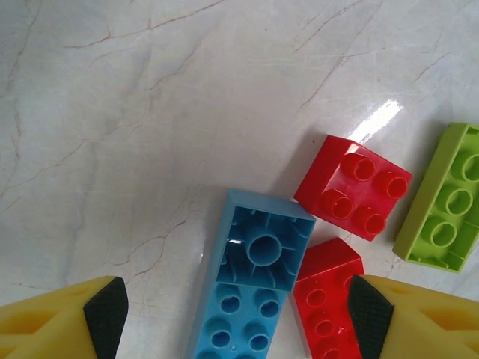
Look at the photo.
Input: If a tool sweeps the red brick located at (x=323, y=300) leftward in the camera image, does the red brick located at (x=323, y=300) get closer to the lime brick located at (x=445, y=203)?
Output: no
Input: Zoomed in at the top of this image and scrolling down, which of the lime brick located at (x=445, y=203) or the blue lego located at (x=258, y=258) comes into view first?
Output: the lime brick
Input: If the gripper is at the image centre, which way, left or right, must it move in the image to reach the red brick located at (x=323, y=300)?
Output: right
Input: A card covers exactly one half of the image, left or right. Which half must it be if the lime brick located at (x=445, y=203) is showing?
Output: left
